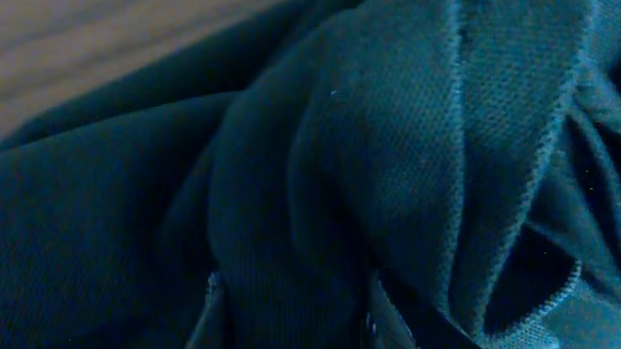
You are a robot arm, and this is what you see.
Q: How far apart are the jaw tips and the fabric located at (386, 161) (meters)?
A: 0.04m.
